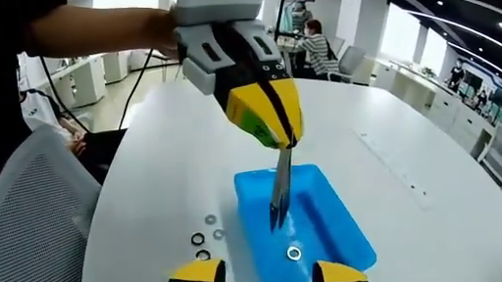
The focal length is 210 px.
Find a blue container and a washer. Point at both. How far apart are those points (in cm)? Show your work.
Blue container: at (319, 226), depth ≈ 27.5 cm
Washer: at (294, 254), depth ≈ 24.1 cm
Gap in the image plane ≈ 4.5 cm
Depth gap = 27.5 - 24.1 = 3.4 cm
Total distance = sqrt(gap in the image plane^2 + depth gap^2) = sqrt(4.5^2 + 3.4^2) = 5.6 cm
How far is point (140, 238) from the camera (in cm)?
22.6
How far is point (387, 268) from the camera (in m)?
0.229
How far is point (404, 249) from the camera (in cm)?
25.4
